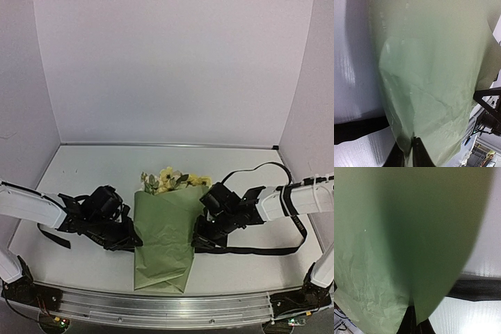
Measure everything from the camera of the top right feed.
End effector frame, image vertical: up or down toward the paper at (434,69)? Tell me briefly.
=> Up, in its own frame.
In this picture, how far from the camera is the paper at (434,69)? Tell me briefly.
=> Close to 13.3 centimeters.
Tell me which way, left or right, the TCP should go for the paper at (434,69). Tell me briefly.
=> Confirmed: right.
